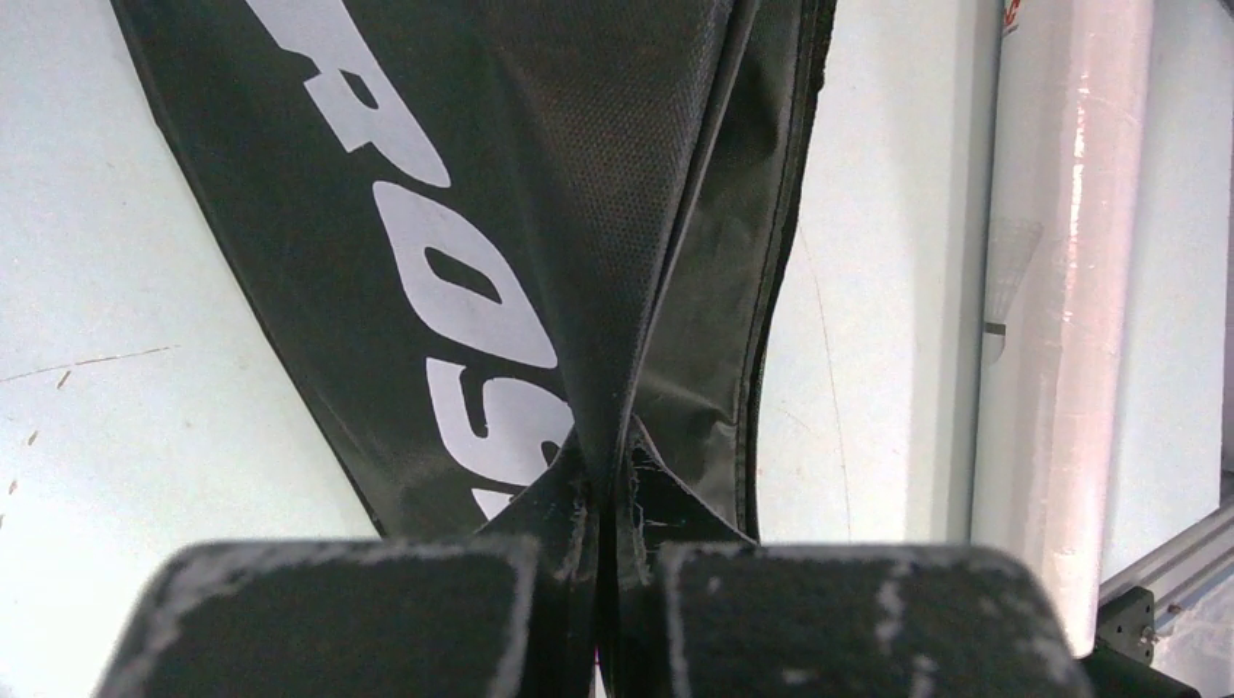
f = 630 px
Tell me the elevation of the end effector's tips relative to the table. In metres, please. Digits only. 0.108
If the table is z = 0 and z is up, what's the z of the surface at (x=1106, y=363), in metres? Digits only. 0.058
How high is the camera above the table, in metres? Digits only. 0.240
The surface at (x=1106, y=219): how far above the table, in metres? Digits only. 0.055
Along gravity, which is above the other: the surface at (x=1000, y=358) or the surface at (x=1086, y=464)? surface at (x=1086, y=464)
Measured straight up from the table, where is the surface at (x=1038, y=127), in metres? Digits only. 0.030
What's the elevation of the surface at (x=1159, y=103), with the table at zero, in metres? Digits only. 0.000
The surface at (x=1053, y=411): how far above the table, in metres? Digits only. 0.046
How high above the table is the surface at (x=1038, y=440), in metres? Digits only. 0.042
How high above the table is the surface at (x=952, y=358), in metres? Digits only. 0.000
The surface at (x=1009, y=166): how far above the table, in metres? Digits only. 0.017
